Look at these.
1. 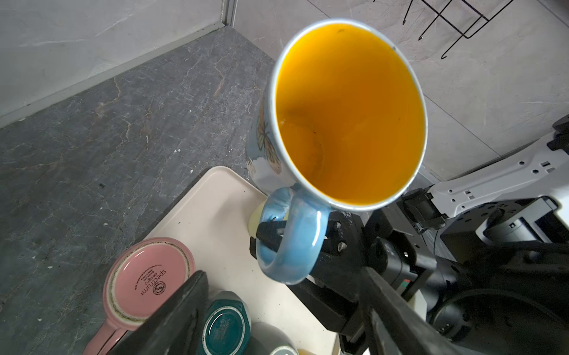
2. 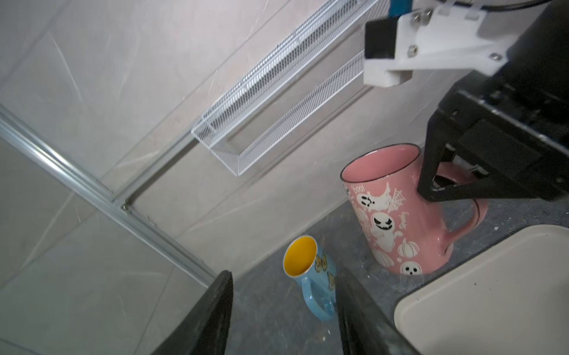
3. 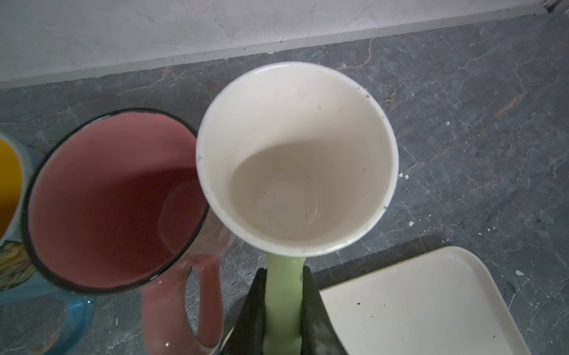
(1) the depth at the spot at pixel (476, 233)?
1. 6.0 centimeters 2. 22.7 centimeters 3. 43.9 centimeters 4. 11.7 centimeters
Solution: 2. 22.7 centimeters
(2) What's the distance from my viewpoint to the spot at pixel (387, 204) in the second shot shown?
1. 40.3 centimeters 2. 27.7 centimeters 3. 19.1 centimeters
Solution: 3. 19.1 centimeters
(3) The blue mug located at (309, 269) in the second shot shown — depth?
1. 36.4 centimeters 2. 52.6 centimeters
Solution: 1. 36.4 centimeters
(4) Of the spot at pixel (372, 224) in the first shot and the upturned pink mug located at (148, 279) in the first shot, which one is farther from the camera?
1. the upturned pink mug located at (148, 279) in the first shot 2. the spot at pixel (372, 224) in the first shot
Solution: 1. the upturned pink mug located at (148, 279) in the first shot
